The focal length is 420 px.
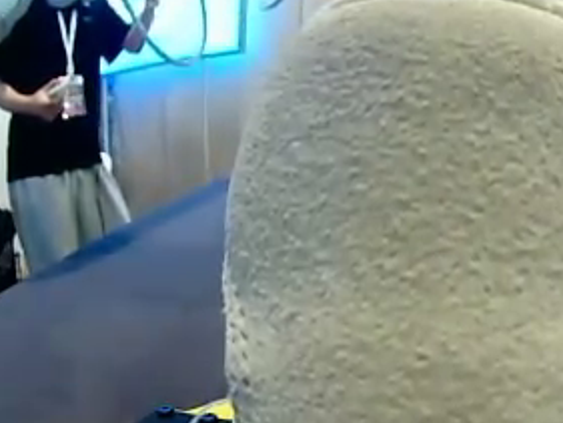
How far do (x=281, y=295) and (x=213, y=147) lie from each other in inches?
83.07

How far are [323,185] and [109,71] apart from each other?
7.980 ft

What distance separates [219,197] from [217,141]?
1.531 metres

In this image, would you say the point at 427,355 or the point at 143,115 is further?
the point at 143,115

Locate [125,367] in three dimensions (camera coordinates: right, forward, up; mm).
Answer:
(-89, 206, -78)

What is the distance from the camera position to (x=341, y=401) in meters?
0.048

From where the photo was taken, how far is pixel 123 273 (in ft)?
1.142

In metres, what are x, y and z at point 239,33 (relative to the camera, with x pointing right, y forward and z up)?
(-0.252, 1.914, 0.839)

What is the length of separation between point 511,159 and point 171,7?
2.278 metres

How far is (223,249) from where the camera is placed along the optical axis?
0.386 metres

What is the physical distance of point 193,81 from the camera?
2.068m

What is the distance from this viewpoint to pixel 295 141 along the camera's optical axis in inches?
2.32

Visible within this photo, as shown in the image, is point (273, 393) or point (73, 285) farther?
point (73, 285)

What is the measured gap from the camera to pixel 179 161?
2.180 meters

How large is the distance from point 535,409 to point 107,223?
4.733 feet

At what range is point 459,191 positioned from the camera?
1.86 inches

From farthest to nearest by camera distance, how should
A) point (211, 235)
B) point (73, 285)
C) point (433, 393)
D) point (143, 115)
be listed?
1. point (143, 115)
2. point (211, 235)
3. point (73, 285)
4. point (433, 393)

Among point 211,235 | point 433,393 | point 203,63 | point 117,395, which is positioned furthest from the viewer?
point 203,63

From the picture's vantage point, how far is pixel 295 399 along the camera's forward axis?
51 millimetres

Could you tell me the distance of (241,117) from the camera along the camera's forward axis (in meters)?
2.052

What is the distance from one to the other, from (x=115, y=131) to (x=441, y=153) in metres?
2.518

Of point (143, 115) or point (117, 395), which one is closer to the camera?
point (117, 395)

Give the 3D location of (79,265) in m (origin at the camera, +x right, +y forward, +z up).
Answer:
(-0.203, 0.379, -0.047)
